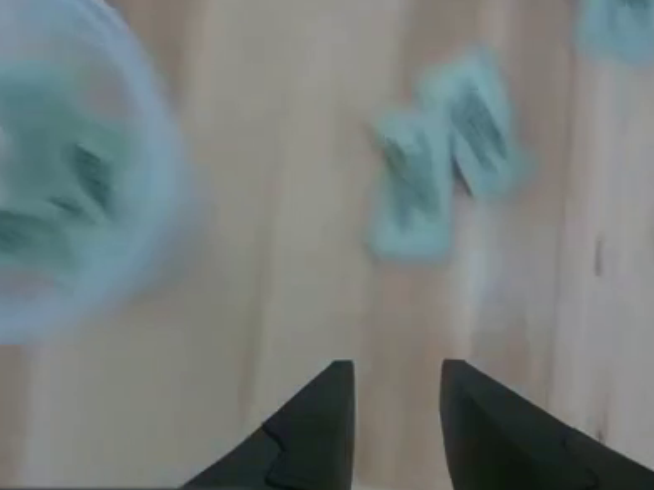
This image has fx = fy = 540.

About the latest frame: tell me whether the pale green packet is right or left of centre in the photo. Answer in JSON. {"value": "right"}
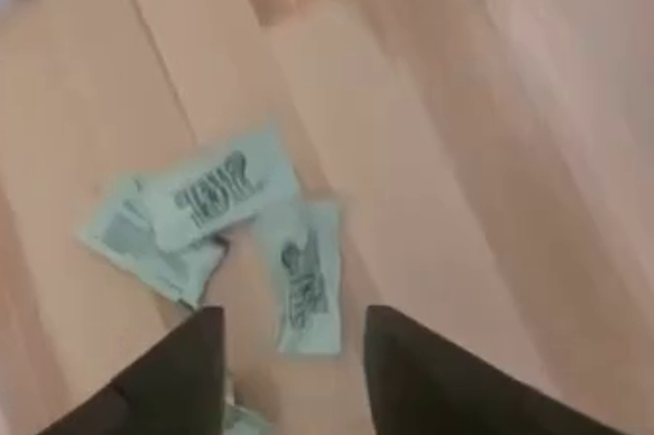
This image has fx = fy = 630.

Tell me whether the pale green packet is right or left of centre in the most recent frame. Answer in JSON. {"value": "left"}
